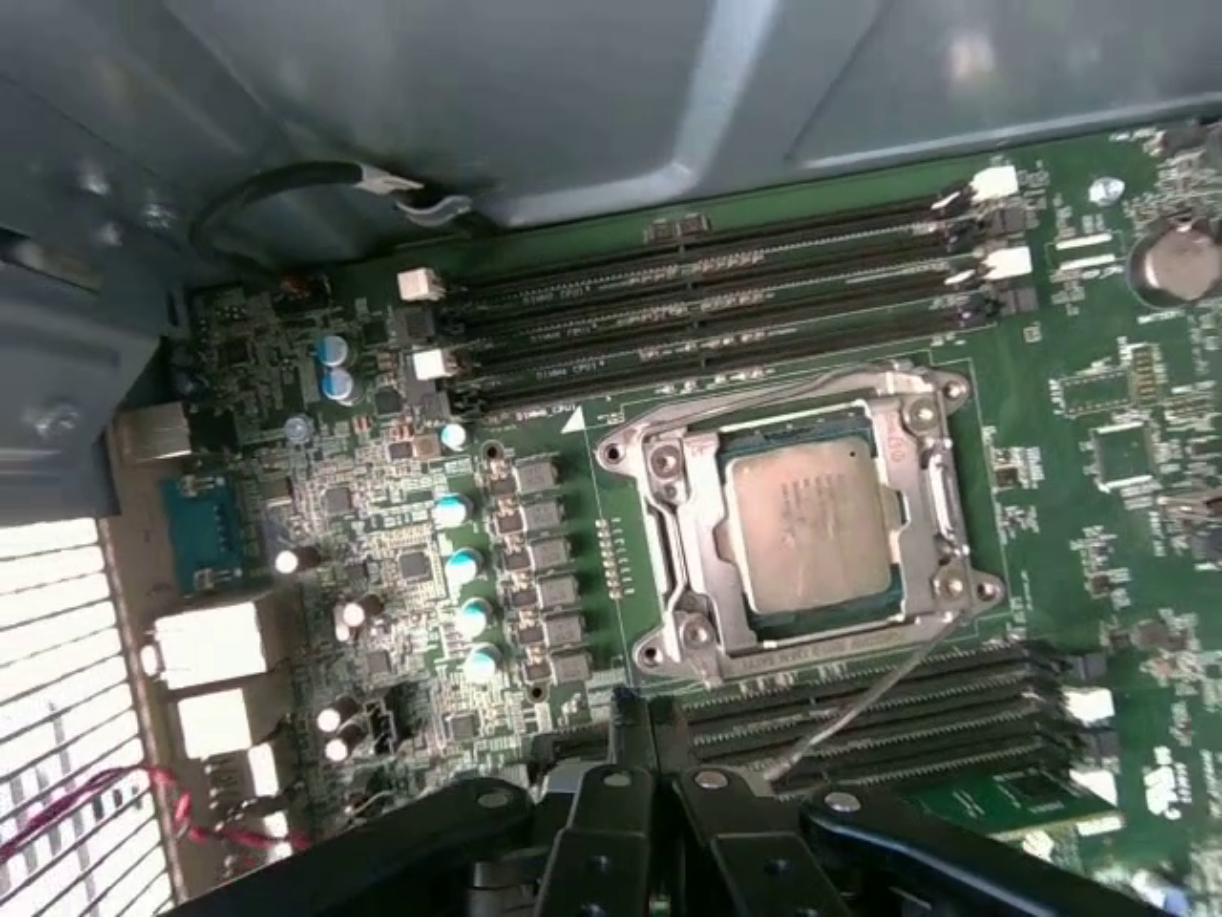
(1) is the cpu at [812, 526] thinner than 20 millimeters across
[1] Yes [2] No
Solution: [2]
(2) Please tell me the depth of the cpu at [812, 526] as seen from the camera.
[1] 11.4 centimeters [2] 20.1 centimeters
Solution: [2]
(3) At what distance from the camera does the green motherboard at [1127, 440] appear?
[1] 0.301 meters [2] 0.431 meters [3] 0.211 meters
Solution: [3]
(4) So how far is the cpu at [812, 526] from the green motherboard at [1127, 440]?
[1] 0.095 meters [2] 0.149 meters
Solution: [1]
